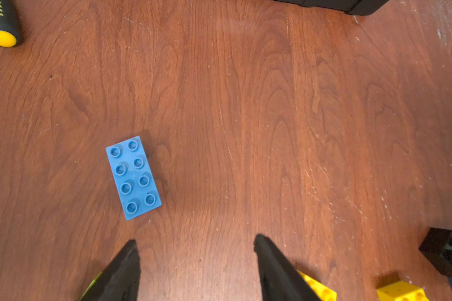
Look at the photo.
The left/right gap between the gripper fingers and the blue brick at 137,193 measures 55 millimeters to the left.
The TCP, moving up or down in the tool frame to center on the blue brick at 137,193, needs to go 38 millimeters down.
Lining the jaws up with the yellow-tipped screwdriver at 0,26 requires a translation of 189 millimeters to the left and 83 millimeters up.
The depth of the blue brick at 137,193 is 174 millimeters.
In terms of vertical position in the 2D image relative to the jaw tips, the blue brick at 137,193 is further up.
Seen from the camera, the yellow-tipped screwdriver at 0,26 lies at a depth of 188 millimeters.
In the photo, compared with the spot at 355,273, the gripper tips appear higher.
